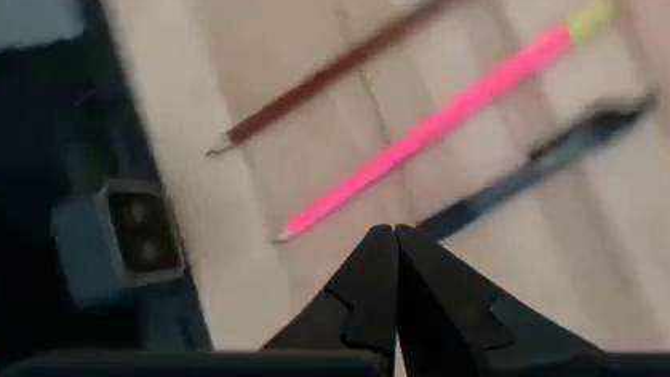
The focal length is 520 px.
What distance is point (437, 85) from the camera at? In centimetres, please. About 22.8cm.
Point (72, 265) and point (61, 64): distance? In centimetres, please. About 12.6cm.
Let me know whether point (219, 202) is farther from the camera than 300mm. No.
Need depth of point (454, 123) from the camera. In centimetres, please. About 22.4cm.
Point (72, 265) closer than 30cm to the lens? Yes.
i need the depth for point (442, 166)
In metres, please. About 0.224m.
